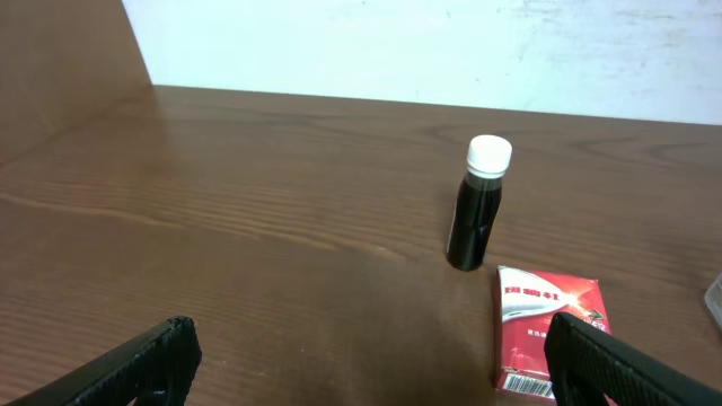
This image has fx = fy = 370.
### Relative to the bottle near column 490, row 148, is the camera's pointing error a rightward one?
A: no
B: yes
A

### Suppose the image is mirrored so that its left and right trade places. Is the bottle near column 490, row 148 then on the left or right side?
A: right
B: left
B

